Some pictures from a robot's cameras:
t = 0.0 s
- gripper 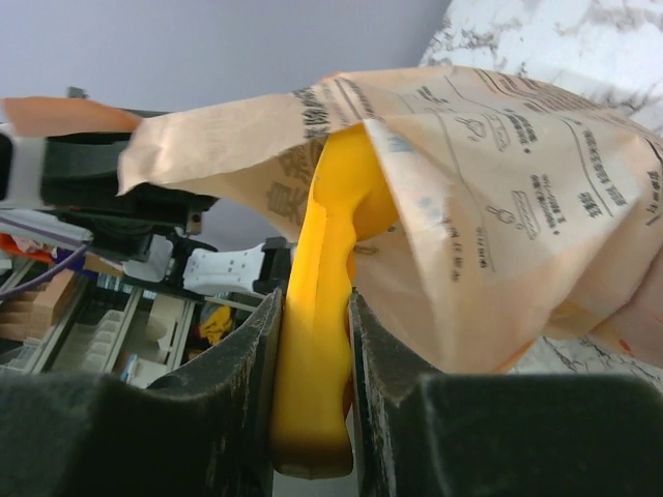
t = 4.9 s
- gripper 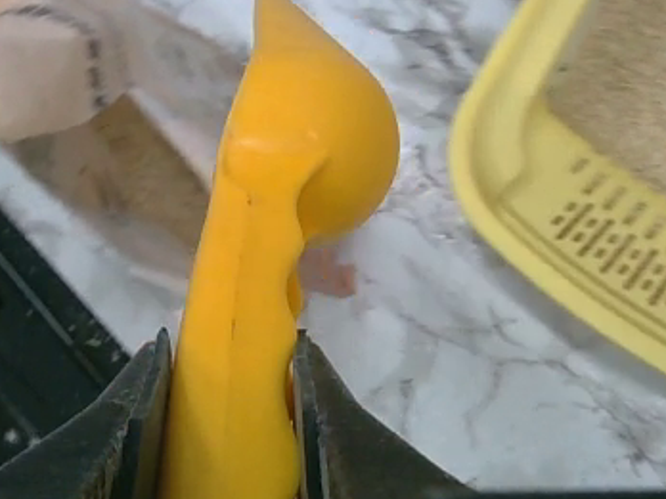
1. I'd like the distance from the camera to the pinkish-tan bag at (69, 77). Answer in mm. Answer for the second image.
320 millimetres
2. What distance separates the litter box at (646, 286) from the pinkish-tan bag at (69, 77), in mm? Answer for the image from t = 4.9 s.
290 millimetres
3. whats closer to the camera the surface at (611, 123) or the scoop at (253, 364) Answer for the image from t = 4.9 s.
the scoop at (253, 364)
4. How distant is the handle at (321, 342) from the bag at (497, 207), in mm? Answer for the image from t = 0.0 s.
107 millimetres
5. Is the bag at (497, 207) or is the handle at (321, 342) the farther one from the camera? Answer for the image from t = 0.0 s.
the bag
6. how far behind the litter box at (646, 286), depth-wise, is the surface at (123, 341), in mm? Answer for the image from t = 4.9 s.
163 millimetres
